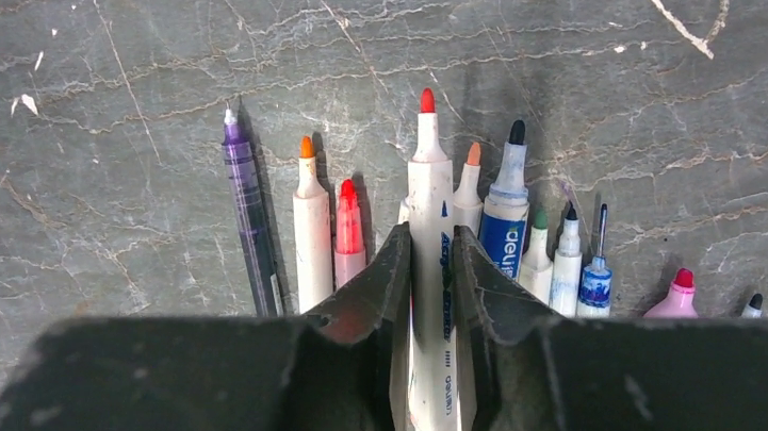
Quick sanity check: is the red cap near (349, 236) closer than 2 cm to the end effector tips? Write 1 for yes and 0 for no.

0

